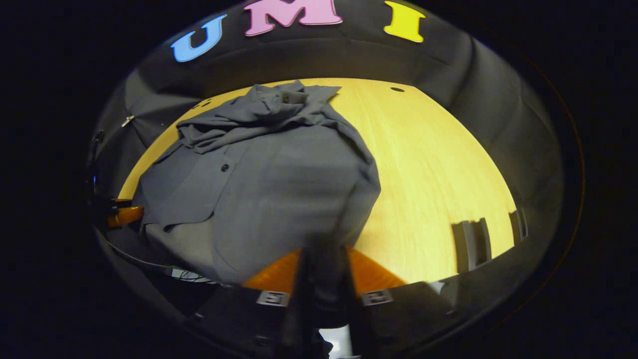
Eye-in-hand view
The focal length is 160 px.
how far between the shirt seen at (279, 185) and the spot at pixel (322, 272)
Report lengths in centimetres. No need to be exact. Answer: 12 centimetres
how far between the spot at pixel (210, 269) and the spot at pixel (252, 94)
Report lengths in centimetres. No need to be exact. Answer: 59 centimetres
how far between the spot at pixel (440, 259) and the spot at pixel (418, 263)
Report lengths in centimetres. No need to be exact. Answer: 3 centimetres
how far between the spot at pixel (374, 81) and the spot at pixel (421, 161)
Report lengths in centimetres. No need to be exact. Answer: 55 centimetres
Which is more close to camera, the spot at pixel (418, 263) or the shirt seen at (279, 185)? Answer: The spot at pixel (418, 263)
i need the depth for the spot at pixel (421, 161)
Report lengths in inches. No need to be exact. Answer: 8 inches
